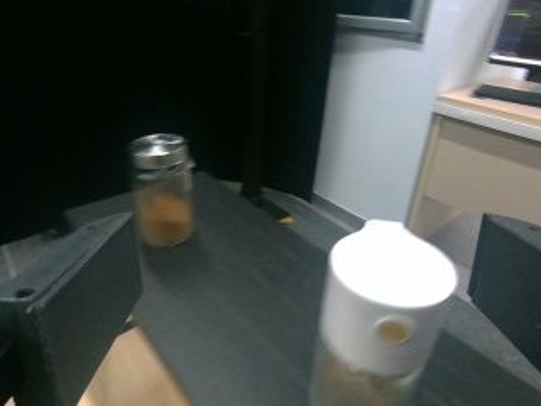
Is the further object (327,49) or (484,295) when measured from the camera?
(327,49)

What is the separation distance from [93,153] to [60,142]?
0.099 m

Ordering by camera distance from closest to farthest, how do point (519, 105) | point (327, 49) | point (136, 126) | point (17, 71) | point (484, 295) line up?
point (484, 295)
point (17, 71)
point (136, 126)
point (519, 105)
point (327, 49)

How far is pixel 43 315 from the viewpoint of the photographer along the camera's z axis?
0.061m

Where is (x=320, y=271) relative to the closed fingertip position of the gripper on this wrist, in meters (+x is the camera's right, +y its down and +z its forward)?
(0.042, 0.064, 0.265)

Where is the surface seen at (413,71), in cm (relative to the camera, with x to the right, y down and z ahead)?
(62.1, -57.0, 158.8)

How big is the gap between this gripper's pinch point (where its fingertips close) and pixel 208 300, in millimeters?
248

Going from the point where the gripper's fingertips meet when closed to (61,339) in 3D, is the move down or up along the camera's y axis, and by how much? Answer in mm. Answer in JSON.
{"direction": "down", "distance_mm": 18}

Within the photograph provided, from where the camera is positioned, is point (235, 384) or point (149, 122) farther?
point (149, 122)

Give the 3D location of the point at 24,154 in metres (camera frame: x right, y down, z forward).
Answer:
(-0.664, -0.130, 0.988)

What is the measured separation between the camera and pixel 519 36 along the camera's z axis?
57.46 inches

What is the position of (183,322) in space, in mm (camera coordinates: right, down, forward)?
(-74, 101, 313)

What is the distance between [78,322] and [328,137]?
2.051m

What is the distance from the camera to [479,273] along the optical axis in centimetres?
9.5

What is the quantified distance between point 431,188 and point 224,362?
161.0 centimetres

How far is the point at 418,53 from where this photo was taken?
1.551 metres

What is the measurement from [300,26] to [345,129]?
0.564 meters

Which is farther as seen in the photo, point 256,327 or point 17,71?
point 17,71

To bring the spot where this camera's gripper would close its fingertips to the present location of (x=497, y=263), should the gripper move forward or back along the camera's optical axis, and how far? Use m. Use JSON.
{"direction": "back", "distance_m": 0.024}

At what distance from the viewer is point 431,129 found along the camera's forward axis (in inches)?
61.89

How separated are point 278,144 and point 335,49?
0.558 metres

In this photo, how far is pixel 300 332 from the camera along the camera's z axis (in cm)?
30.9

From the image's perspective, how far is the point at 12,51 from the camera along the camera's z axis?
897mm

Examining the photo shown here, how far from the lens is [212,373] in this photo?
27.3cm

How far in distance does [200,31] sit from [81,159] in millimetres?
572

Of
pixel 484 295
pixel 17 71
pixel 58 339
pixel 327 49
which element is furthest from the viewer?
pixel 327 49

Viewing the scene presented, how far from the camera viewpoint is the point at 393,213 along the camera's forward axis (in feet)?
6.214
